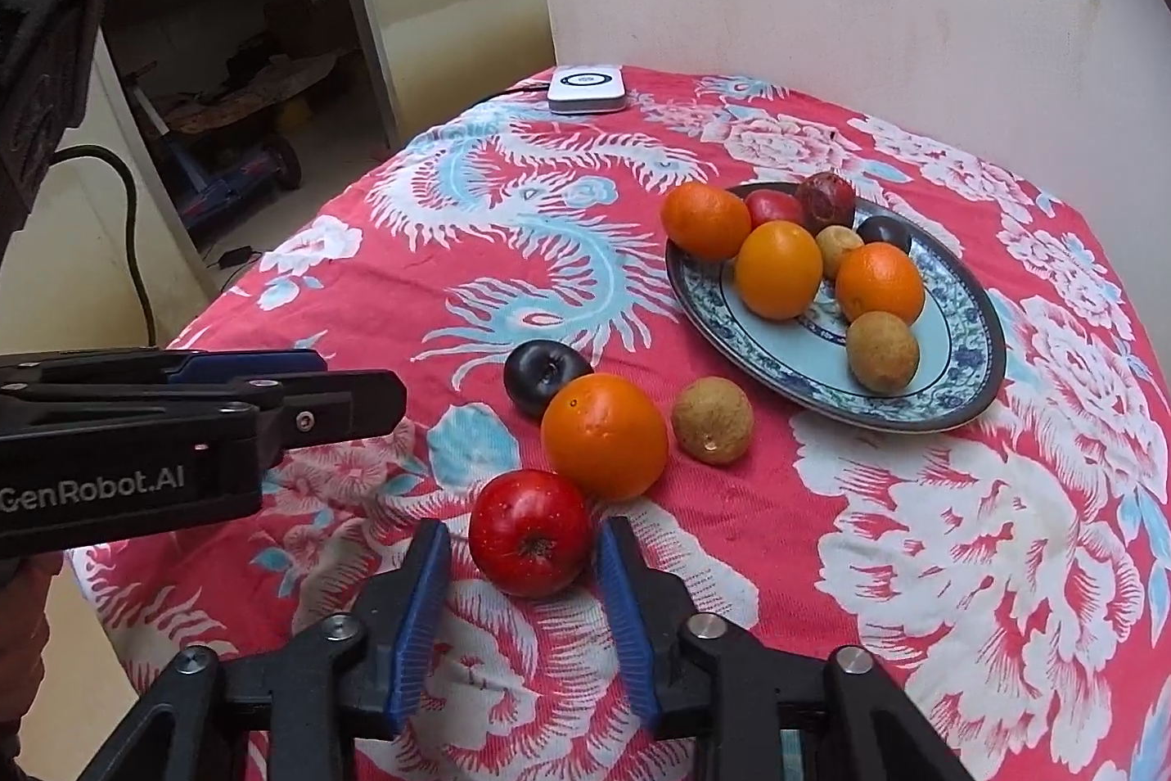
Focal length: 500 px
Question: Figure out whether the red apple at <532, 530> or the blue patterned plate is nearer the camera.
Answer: The red apple

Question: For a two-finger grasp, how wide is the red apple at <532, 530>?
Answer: About 2.8 cm

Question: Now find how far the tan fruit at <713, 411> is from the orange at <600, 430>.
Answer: About 3.3 cm

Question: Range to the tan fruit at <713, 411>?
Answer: About 12.7 cm

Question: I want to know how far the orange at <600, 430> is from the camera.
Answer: About 11.9 cm

